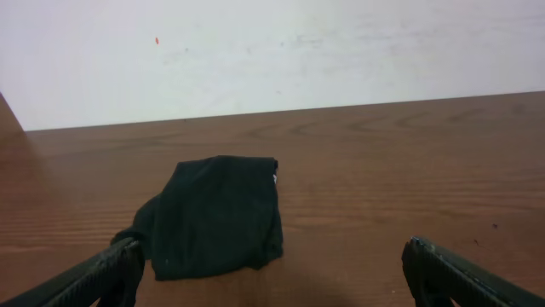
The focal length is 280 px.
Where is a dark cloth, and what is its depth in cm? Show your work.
Location: (205, 228)
Endpoints: (133, 223), (278, 210)
Apparent span = sqrt((278 - 133)^2 + (223 - 210)^2) = 146 px
Actual span: about 17.0 cm
Depth = focal length * actual span / apparent span = 280 * 17.0 / 146 = 32.6 cm
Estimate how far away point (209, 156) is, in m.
0.47
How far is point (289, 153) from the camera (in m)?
0.46
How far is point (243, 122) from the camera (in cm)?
57.7
